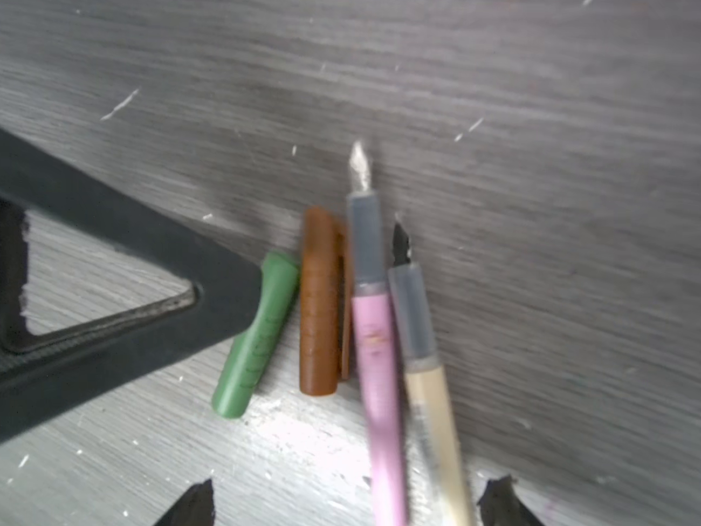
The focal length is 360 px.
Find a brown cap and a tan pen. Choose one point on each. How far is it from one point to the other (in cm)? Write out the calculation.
Brown cap: at (318, 304), depth ≈ 11.9 cm
Tan pen: at (437, 433), depth ≈ 11.4 cm
Gap across the image ≈ 5.3 cm
Depth gap = 11.9 − 11.4 = 0.5 cm
Straight-line distance = √(gap across the image² + depth gap²) = √(5.3² + 0.5²) = 5.3 cm
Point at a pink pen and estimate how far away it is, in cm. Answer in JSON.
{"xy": [380, 405], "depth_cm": 11.7}
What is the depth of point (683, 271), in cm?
9.7
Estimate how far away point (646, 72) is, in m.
0.10
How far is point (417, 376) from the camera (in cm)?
11.4
